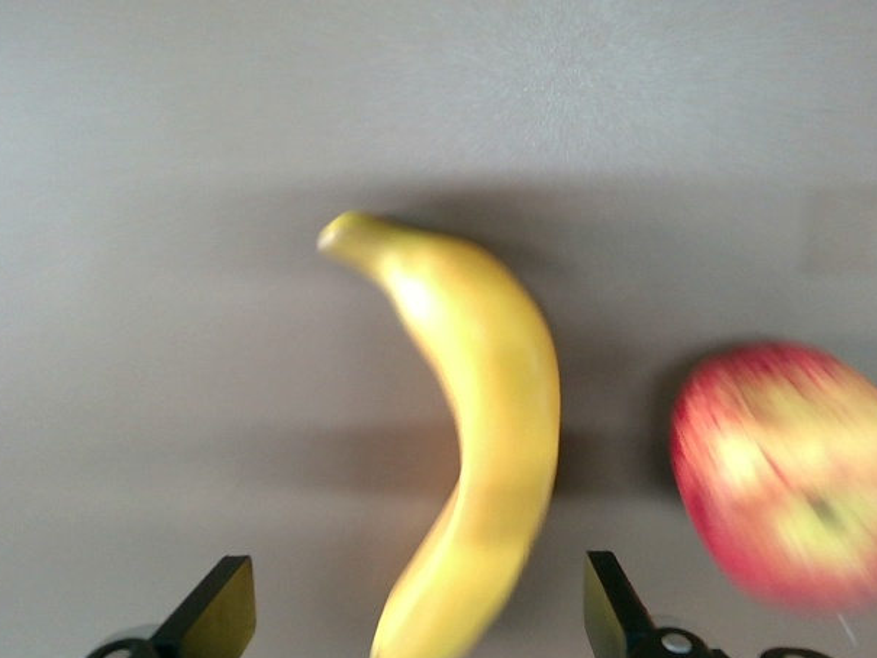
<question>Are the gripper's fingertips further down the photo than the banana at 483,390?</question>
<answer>Yes.</answer>
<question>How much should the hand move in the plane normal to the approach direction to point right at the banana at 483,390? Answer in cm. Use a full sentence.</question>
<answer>The sideways and vertical offset from the gripper's axis to the banana at 483,390 is 1.8 cm right and 4.9 cm up.</answer>
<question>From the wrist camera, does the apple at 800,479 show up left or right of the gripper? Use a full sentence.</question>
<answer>Relative to the end effector, the apple at 800,479 falls on the right.</answer>
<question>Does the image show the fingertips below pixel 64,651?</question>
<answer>No.</answer>
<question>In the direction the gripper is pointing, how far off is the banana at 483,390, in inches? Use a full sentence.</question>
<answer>Along the gripper's pointing direction, the banana at 483,390 lies ahead of the fingertips by 0.7 in.</answer>
